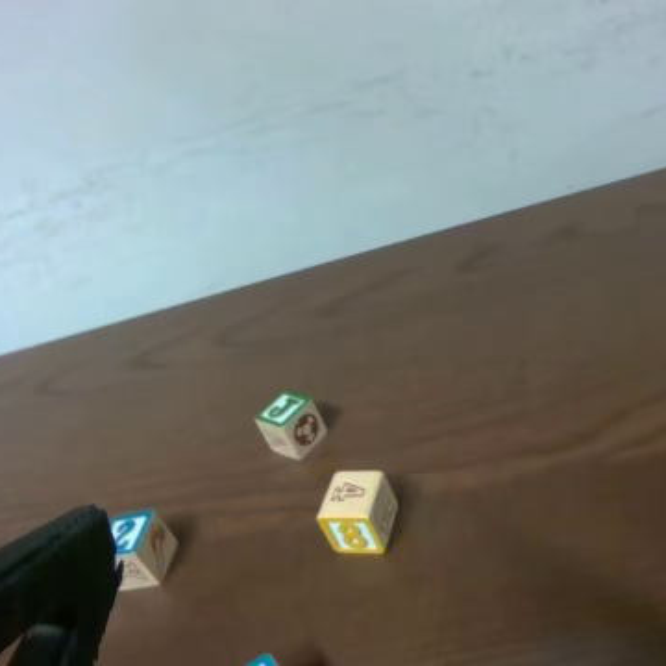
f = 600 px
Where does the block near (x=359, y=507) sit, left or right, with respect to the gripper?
left

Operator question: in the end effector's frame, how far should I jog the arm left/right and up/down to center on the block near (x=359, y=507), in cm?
2.0 left, 13.5 down

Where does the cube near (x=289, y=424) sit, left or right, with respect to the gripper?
left

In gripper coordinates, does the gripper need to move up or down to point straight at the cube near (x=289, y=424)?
down

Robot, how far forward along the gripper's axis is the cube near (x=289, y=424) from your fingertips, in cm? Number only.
24.8

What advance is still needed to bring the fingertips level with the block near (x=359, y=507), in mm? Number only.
165

